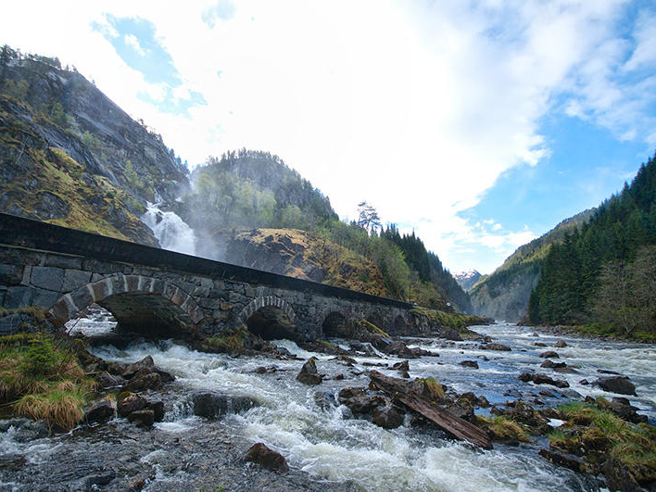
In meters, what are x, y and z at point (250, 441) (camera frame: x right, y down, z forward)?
(-1.31, 3.27, 4.95)

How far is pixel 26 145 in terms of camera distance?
41154 millimetres

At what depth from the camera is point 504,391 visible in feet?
34.7

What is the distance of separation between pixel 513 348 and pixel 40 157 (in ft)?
214

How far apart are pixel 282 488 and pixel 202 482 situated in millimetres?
993

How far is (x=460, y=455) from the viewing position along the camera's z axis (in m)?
5.24

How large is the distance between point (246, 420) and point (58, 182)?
56.0 m

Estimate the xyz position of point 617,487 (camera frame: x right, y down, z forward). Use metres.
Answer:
(4.15, 3.48, 4.50)

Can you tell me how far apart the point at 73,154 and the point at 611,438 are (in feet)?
273

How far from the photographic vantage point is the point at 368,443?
5.44 m

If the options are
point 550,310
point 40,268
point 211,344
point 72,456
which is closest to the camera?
point 72,456

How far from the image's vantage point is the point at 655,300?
35.4 m

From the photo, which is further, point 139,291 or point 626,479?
point 139,291

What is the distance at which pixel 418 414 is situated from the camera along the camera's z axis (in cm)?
658

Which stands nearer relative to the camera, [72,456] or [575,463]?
[72,456]

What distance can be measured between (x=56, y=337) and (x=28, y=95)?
320 feet

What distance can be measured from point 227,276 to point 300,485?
33.0 ft

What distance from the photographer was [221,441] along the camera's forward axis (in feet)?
15.8

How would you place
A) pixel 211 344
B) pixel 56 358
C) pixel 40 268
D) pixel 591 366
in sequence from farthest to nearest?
1. pixel 591 366
2. pixel 211 344
3. pixel 40 268
4. pixel 56 358

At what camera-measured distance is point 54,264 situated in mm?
7440

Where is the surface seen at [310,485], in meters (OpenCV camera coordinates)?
(-0.23, 3.11, 3.87)

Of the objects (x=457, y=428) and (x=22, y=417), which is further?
(x=457, y=428)

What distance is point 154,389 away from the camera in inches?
265
